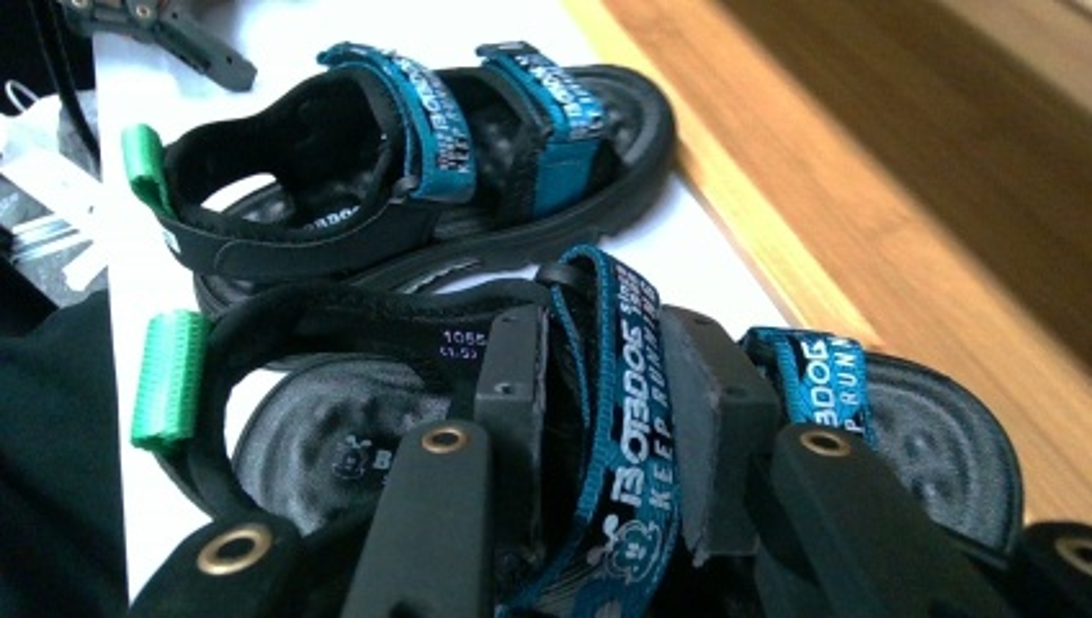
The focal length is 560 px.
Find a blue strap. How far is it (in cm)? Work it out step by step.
Position in the image: (441, 166)
Opposite edges: (362, 44), (467, 197)
Size in the image = √((467 − 362)² + (197 − 44)²) = 186 px
Physical size ≈ 5.5 cm
Distance from the camera = focal length × physical size / size in the image = 560 × 5.5 / 186 = 16.6 cm
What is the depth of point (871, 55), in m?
0.257
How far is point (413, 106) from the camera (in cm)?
15.4
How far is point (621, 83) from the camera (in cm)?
21.9
